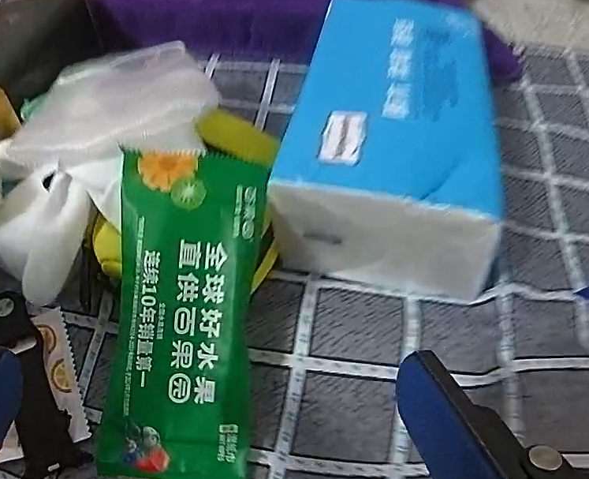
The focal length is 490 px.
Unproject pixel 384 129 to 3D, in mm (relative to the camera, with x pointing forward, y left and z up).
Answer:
(181, -35, 41)

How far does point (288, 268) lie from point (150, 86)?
0.333 ft

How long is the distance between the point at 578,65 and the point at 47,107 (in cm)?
34.3

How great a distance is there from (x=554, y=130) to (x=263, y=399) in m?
0.227

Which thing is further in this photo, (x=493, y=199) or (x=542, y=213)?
(x=542, y=213)

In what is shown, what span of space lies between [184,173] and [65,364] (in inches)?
3.86

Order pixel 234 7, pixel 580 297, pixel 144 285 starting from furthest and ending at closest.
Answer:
pixel 234 7, pixel 580 297, pixel 144 285

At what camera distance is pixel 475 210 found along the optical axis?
0.163m

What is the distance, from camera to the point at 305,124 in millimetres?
189

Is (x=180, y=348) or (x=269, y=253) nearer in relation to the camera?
(x=180, y=348)

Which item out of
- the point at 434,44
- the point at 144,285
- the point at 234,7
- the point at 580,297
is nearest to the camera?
the point at 144,285

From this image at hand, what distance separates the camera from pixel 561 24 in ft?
1.155

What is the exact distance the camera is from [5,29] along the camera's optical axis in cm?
25.5

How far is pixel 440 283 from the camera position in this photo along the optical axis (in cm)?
19.3

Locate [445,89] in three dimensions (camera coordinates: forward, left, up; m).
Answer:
(0.195, -0.066, 0.063)

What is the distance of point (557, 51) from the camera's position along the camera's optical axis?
0.987 ft

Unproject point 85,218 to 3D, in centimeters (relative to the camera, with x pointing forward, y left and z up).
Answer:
(18.1, 8.3, 0.8)

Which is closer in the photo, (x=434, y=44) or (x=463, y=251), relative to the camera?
(x=463, y=251)

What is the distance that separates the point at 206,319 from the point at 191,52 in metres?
0.226

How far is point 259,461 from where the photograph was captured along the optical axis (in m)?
0.165

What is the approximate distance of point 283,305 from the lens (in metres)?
0.200

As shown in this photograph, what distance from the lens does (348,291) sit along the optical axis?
205 millimetres

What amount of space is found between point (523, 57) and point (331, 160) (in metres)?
0.222
